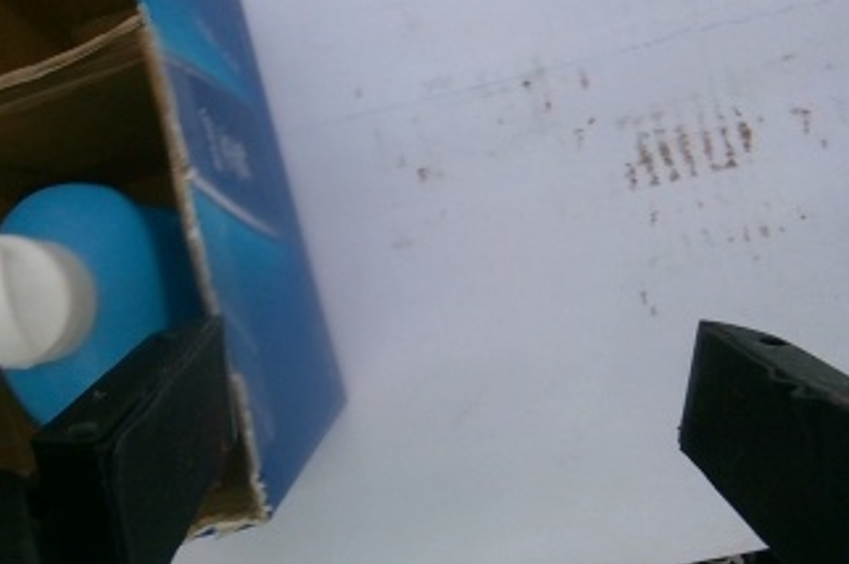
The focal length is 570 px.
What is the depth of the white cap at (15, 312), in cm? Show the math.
Physical size ≈ 3.2 cm
Edge pixels: (15, 235), (15, 367)
Size in pixels = 367 − 235 = 132 px
Distance from the camera = focal length × physical size / size in pixels = 570 × 3.2 / 132 = 13.8 cm
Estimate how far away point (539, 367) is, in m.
0.332
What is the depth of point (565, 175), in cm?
32.3
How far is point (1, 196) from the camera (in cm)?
22.4
